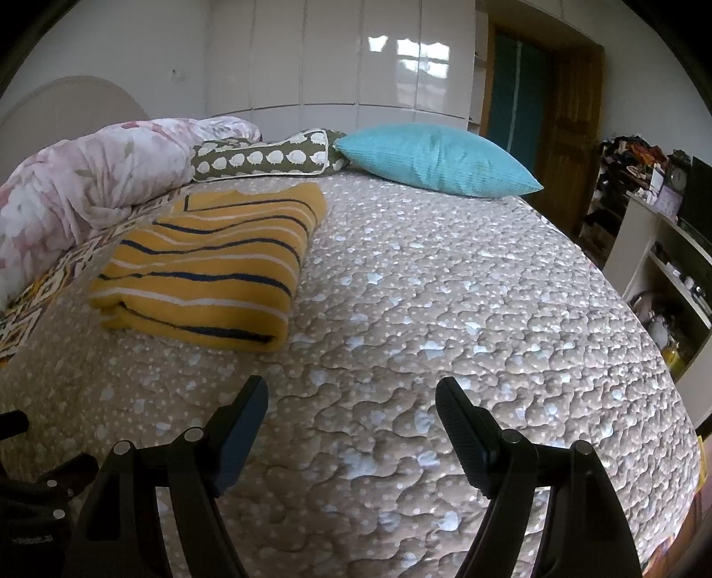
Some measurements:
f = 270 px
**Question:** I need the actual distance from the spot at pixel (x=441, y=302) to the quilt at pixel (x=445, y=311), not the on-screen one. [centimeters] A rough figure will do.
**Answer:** 1 cm.

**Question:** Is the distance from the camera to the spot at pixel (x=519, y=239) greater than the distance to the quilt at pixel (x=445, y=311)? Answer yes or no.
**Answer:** Yes.

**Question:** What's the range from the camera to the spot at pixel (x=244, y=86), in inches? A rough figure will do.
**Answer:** 60 in.

